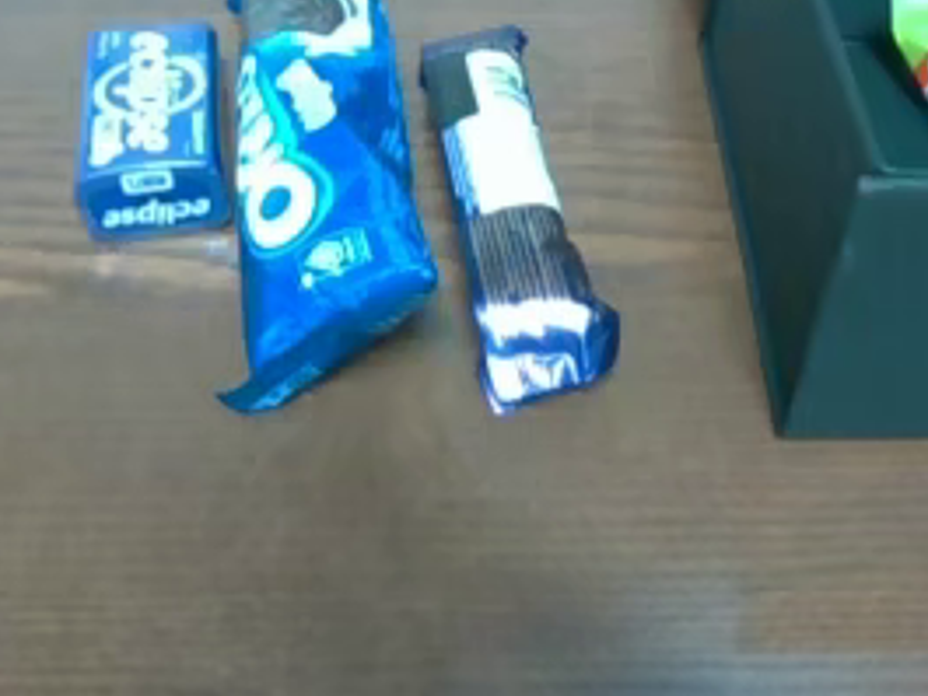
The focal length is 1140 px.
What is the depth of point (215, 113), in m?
0.329
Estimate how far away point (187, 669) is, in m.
0.236
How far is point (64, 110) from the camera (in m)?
0.356
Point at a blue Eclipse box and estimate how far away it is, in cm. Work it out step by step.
Location: (152, 169)
Edges: (81, 137), (213, 127)
Apparent size = √((213 - 81)² + (137 - 127)²) = 132 px
True size ≈ 3.6 cm
Distance = focal length × true size / apparent size = 1140 × 3.6 / 132 = 31.1 cm
